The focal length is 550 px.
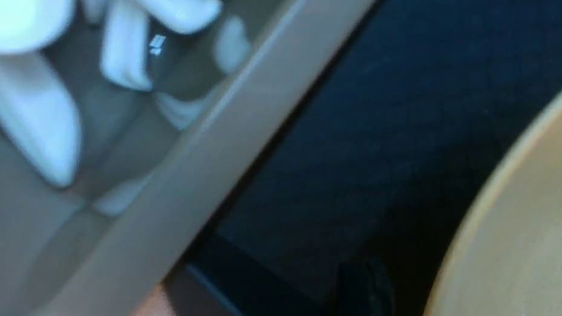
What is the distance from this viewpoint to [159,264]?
0.096 metres

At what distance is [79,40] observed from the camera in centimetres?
17.0

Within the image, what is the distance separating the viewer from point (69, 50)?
0.170 meters

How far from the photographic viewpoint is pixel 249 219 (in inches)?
7.58

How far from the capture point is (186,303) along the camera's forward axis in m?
0.171

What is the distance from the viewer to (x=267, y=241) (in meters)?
0.193

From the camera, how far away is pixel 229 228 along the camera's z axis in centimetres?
19.2

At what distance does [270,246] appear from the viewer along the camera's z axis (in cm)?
19.3

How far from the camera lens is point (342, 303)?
10.1 centimetres
